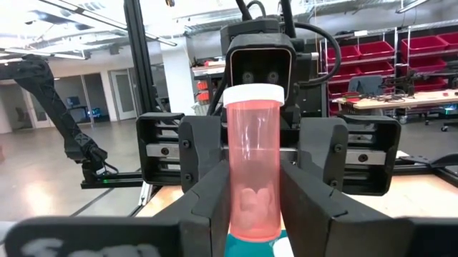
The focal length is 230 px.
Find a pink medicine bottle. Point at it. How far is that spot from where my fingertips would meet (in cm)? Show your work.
Where the fingertips would meet: at (252, 168), depth ~ 10.9 cm
Pink medicine bottle: at (253, 101), depth ~ 9.3 cm
Forward = object depth - fingertip depth = 9.3 - 10.9 = -1.6 cm
Right of the fingertips ~ -0.1 cm
Down from the fingertips ~ -3.0 cm
Total distance = sqrt(forward**2 + right**2 + down**2) = sqrt((-1.6)**2 + (-0.1)**2 + (-3.0)**2) = 3.4 cm
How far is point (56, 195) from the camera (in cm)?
280.8
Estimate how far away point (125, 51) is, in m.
5.243
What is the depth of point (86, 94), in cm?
527.5
